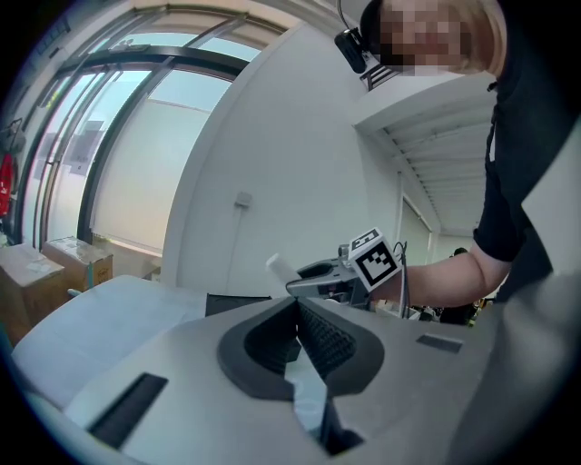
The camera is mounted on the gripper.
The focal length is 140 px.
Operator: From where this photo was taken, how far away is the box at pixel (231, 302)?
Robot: It's roughly 41.9cm from the lens.
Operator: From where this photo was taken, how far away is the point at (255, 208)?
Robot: It's roughly 80.6cm from the lens.
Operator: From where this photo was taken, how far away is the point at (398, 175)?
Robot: It's roughly 192.5cm from the lens.
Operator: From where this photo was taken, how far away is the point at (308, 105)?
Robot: It's roughly 95.5cm from the lens.
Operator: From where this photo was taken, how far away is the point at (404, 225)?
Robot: It's roughly 252.3cm from the lens.
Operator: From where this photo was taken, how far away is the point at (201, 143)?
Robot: It's roughly 61.2cm from the lens.
